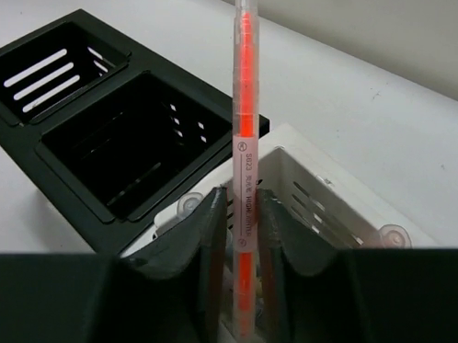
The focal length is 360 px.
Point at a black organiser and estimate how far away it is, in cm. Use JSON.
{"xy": [113, 131], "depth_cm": 23.4}
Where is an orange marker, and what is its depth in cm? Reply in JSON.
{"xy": [246, 11], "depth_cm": 13.5}
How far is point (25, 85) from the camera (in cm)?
26.6
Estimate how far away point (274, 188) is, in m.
0.196
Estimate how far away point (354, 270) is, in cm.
3.2
